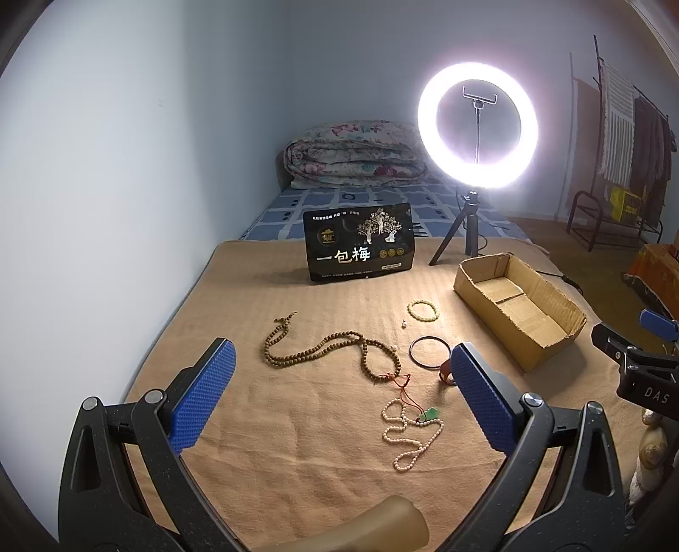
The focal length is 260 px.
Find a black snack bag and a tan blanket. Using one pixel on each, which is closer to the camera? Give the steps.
Black snack bag: at (350, 242), depth ≈ 54.7 cm
Tan blanket: at (291, 457), depth ≈ 25.8 cm
Compare the depths: 25.8 < 54.7
Answer: tan blanket
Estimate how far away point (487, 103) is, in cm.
37.0
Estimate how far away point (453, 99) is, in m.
0.400
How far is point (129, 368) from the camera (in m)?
0.335
